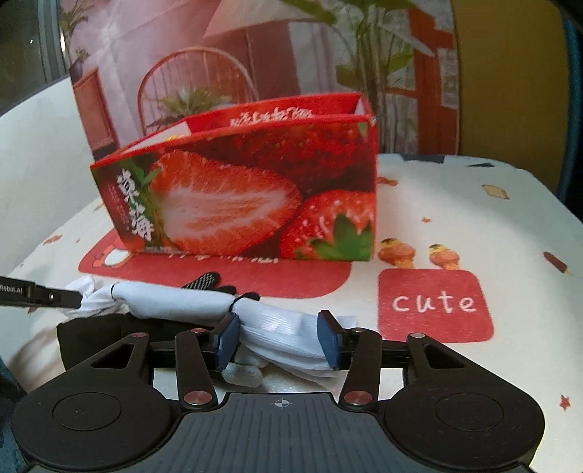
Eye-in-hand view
pixel (x=380, y=176) depth: 399 mm
pixel (x=371, y=148) z distance from camera: 179 mm
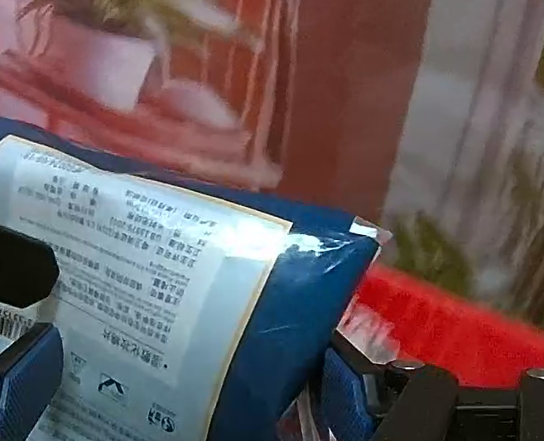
pixel (x=263, y=370) depth: 132 mm
pixel (x=411, y=288) z distance from camera: 255 mm
